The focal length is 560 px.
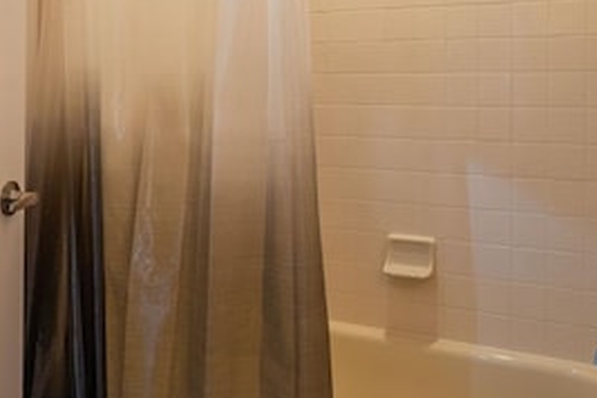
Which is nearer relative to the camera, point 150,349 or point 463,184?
point 150,349

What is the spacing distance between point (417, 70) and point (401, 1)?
0.23 metres

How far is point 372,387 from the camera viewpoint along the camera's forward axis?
1.86 metres

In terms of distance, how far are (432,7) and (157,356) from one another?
3.94ft

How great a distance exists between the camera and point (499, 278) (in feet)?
5.49

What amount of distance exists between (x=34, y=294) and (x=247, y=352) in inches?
22.5

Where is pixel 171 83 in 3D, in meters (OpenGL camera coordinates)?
(-0.28, 0.28, -1.34)

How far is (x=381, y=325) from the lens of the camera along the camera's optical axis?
6.23 feet

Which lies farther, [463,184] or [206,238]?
[463,184]

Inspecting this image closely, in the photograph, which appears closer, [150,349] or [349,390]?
[150,349]

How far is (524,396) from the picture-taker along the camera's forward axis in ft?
5.36

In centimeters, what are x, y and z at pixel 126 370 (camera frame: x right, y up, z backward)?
(-35, -35, -139)

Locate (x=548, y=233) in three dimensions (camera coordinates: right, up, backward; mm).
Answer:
(746, -98, -1584)

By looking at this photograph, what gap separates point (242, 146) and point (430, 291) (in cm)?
87

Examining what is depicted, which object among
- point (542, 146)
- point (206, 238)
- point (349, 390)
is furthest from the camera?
point (349, 390)

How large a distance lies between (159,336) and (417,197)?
0.84 m

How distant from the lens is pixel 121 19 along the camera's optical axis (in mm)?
1352

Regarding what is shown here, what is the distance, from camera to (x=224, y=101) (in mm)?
1231

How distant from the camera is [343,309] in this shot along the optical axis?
1.96m

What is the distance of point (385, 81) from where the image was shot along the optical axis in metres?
1.75

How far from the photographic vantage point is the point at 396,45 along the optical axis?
5.62 ft

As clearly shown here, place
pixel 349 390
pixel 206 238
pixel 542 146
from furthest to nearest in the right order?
pixel 349 390, pixel 542 146, pixel 206 238

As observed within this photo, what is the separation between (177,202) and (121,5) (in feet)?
1.59
